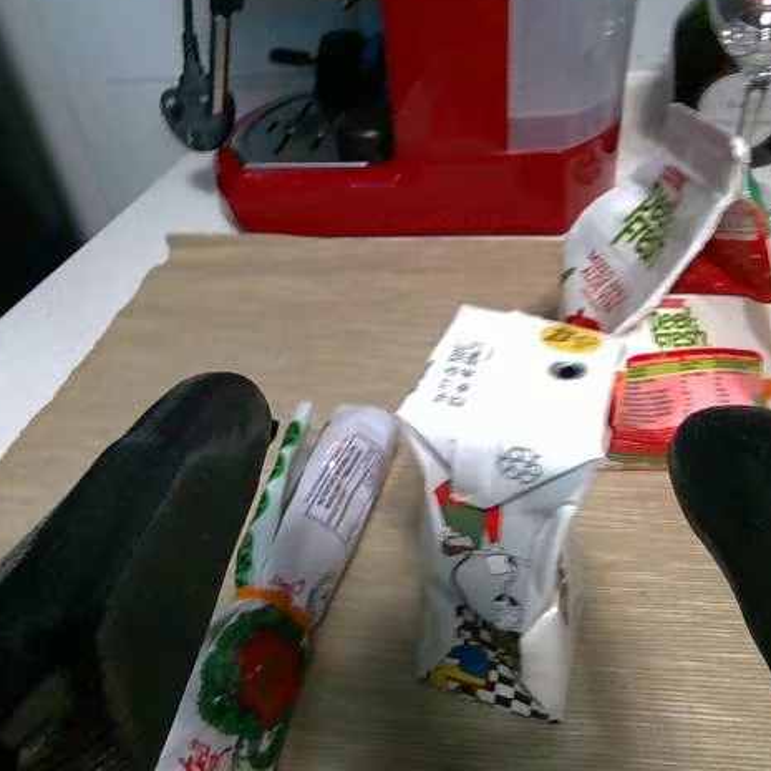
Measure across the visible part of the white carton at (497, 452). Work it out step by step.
True size ≈ 9.9 cm
Edges: (460, 690), (520, 313)
Apparent size = √((520 − 460)² + (690 − 313)²) = 382 px
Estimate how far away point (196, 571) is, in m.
0.076
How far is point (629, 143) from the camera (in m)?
0.491
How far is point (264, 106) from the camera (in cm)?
51.1
